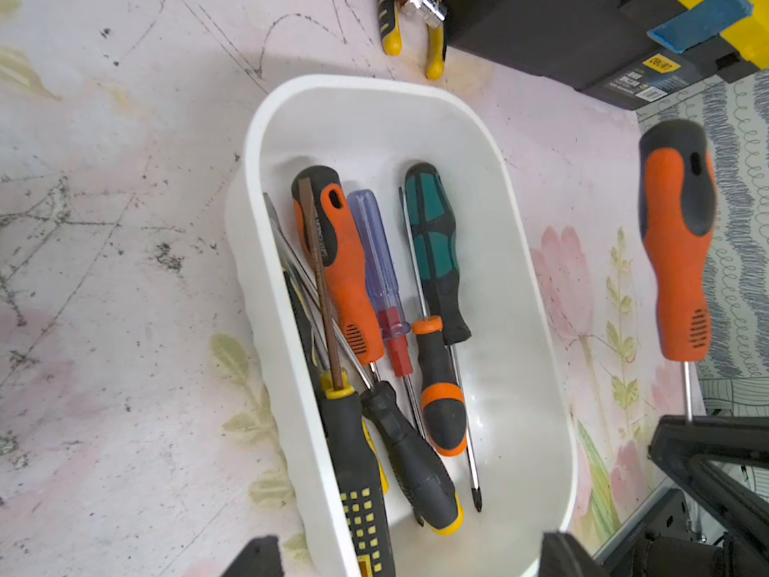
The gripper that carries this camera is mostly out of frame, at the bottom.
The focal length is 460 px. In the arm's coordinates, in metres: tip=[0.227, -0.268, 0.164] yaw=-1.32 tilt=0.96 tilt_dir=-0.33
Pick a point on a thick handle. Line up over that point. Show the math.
Thick handle: pixel (416, 464)
Where the gripper would land: (205, 499)
Offset right in the picture ≈ 0.098 m
Offset up in the picture ≈ 0.012 m
Picture right, in the arm's axes = (cos(yaw), sin(yaw)) = (cos(-1.32), sin(-1.32)) = (0.248, -0.969)
Picture up, in the arm's axes = (-sin(yaw), cos(yaw)) = (0.969, 0.248)
Move = offset right · picture right + offset up · picture up = 0.098 · (0.248, -0.969) + 0.012 · (0.969, 0.248) = (0.036, -0.092) m
Goal = tip + move = (0.227, -0.268) + (0.036, -0.092) = (0.263, -0.360) m
Length of the move = √(0.036² + (-0.092)²) = 0.099 m
Already lined up (within 0.02 m)? 0.099 ≥ 0.02, so no
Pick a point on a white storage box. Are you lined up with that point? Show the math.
White storage box: pixel (358, 126)
Where the gripper would land: (205, 499)
Offset right in the picture ≈ 0.047 m
Offset up in the picture ≈ 0.181 m
Picture right, in the arm's axes = (cos(yaw), sin(yaw)) = (cos(-1.32), sin(-1.32)) = (0.248, -0.969)
Picture up, in the arm's axes = (-sin(yaw), cos(yaw)) = (0.969, 0.248)
Move = offset right · picture right + offset up · picture up = 0.047 · (0.248, -0.969) + 0.181 · (0.969, 0.248) = (0.187, -0.001) m
Goal = tip + move = (0.227, -0.268) + (0.187, -0.001) = (0.414, -0.269) m
Length of the move = √(0.187² + (-0.001)²) = 0.187 m
Lined up (within 0.02 m)? 0.187 ≥ 0.02, so no
